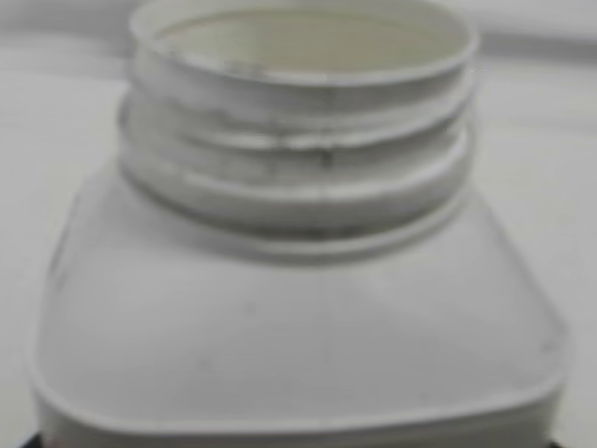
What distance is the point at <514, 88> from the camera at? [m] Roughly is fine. 0.36
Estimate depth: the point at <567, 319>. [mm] 219
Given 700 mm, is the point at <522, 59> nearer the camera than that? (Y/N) Y
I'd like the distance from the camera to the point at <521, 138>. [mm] 317
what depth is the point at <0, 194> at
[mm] 249
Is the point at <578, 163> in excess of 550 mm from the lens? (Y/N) N
